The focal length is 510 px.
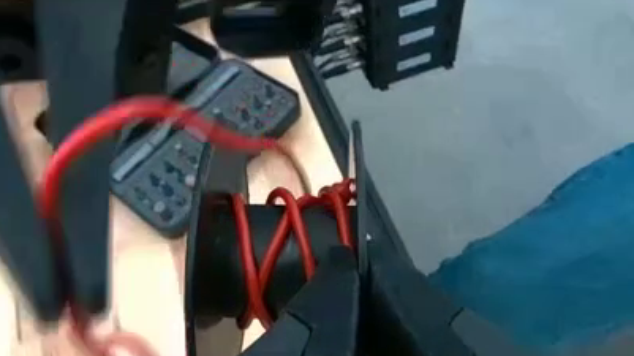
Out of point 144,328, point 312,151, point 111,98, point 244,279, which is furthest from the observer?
point 312,151

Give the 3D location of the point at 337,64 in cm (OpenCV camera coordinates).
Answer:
(2.6, -14.4, 65.1)

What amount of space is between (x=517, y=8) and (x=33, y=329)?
5.150 ft

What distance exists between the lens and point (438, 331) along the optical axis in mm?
68

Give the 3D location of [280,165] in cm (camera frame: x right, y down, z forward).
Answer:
(-3.0, -1.0, 41.7)

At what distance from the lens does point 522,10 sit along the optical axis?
60.88 inches

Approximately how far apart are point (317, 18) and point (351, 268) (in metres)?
0.096

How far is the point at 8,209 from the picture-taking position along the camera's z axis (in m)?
0.080

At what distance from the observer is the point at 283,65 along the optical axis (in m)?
0.478

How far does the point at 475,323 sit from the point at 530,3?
1705 millimetres

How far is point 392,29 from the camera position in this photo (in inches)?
23.81

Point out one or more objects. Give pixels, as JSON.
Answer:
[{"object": "cords", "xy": [272, 246]}]

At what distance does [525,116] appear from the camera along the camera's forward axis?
1328 mm

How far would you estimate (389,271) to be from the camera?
3.50 inches

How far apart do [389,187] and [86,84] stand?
1.180 m

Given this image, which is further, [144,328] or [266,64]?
[266,64]

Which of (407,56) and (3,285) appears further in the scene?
(407,56)

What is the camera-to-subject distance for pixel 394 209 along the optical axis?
1.217 metres
